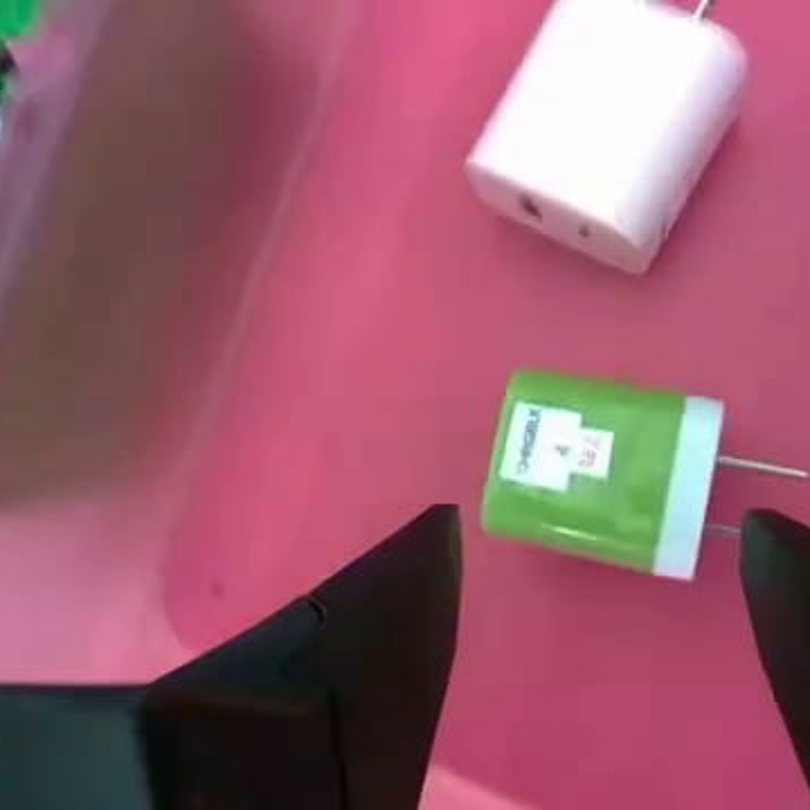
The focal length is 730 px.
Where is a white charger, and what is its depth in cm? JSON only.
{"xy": [606, 124], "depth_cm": 14.0}
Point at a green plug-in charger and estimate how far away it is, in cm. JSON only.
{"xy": [606, 478], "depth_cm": 12.4}
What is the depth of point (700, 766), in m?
0.147
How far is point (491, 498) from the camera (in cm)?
13.0
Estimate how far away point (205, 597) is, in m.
0.175
